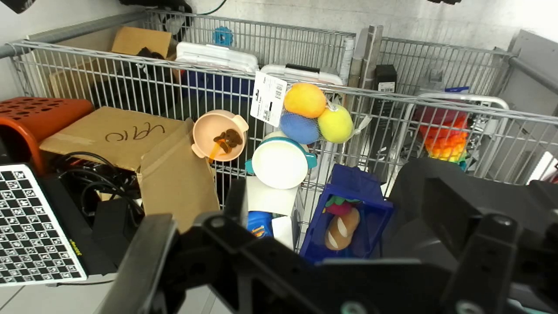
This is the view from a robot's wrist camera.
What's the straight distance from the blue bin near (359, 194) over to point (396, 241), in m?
0.110m.
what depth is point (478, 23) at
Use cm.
114.7cm.
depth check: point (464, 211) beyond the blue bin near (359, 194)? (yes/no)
No.
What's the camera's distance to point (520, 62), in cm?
102.8cm.
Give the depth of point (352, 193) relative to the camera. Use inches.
24.1in.
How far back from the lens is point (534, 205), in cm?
46.3cm.
